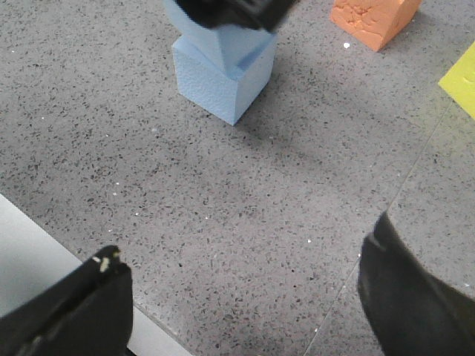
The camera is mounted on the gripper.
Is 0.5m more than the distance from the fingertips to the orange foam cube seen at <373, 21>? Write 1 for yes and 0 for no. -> 1
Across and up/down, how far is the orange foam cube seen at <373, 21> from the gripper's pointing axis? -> 0.120m to the right, 0.079m up
